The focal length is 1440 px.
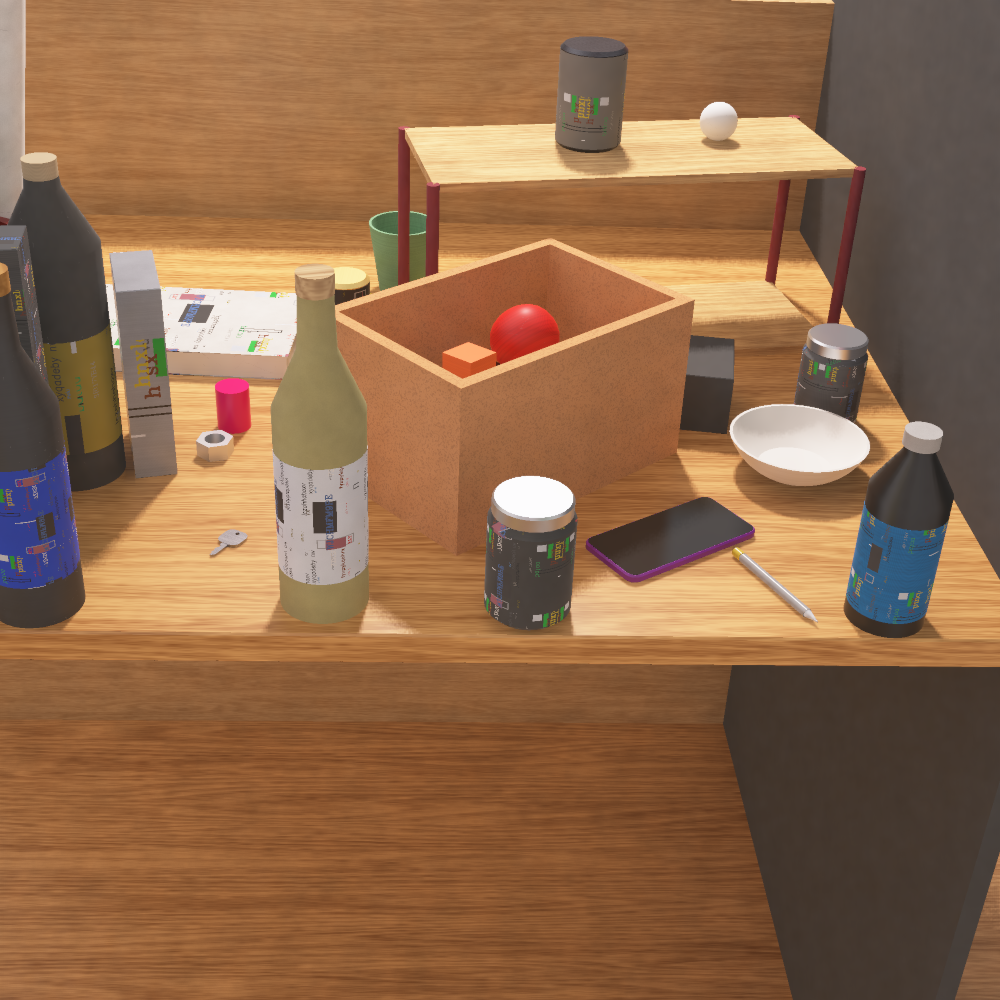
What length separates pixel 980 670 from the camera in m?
1.348

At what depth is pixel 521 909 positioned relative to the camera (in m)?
2.132

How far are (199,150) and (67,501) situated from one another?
2.990ft

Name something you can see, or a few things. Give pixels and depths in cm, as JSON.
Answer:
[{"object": "bowl", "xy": [798, 443], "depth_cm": 149.3}, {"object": "jar", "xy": [833, 369], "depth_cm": 149.0}]

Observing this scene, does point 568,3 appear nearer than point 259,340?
No

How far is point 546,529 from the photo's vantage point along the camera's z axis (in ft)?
3.805

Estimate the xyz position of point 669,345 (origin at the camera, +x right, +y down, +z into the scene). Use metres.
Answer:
(0.164, -0.149, 1.396)

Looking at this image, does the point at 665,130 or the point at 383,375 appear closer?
the point at 383,375

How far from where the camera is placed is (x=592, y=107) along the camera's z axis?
5.130 feet

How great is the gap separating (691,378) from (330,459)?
498mm

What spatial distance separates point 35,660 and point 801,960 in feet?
4.264

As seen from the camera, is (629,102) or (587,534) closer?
(587,534)

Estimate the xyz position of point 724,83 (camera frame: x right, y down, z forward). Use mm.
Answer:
(298, -554, 1919)

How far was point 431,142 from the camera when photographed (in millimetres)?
1604

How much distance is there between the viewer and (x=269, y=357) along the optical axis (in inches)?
61.94

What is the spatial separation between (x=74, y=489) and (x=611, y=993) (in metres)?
1.097

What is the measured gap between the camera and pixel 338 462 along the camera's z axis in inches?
44.65

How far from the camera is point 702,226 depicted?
2024 millimetres
